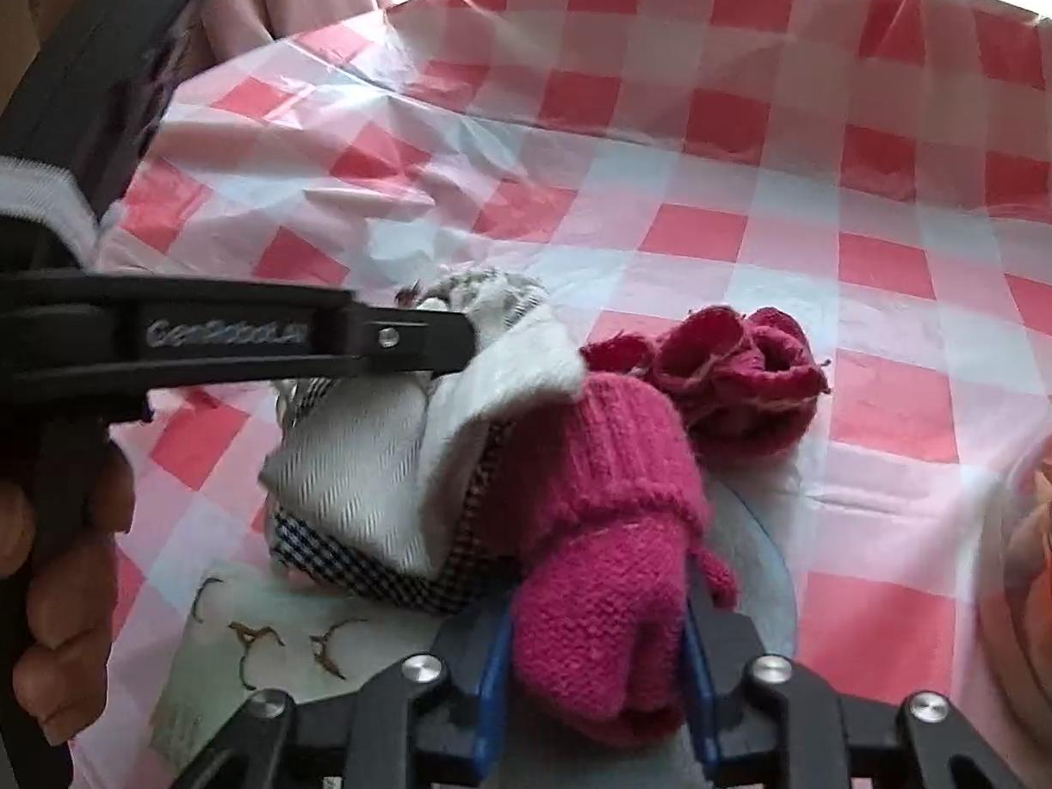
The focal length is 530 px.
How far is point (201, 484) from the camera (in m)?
0.221
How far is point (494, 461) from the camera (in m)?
0.115
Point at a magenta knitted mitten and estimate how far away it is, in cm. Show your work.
Pixel: (598, 502)
Edge pixels: (518, 590), (703, 532)
Apparent size = √((703 - 518)² + (590 - 532)²) = 194 px
Real size ≈ 3.9 cm
Depth = focal length × real size / apparent size = 530 × 3.9 / 194 = 10.7 cm
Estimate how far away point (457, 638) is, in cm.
8.7
